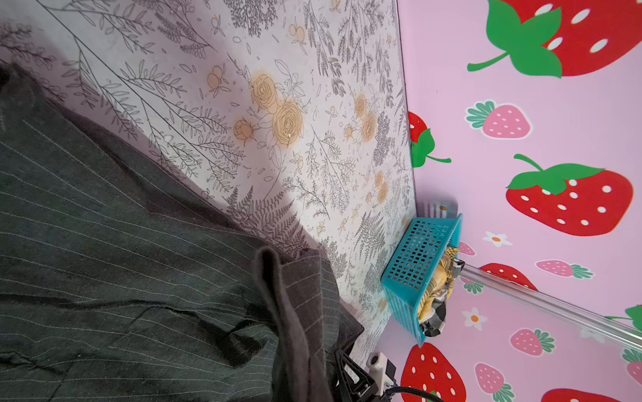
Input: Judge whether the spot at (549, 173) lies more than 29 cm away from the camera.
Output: yes
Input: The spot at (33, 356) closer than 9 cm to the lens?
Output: no
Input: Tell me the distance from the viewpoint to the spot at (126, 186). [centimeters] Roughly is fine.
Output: Somewhere near 15 cm.
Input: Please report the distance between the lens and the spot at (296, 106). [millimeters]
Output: It's roughly 283 mm from the lens.
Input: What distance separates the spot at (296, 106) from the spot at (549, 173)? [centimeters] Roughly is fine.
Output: Around 48 cm, point to point.
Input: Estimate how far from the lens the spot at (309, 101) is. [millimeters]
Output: Estimated at 296 mm.
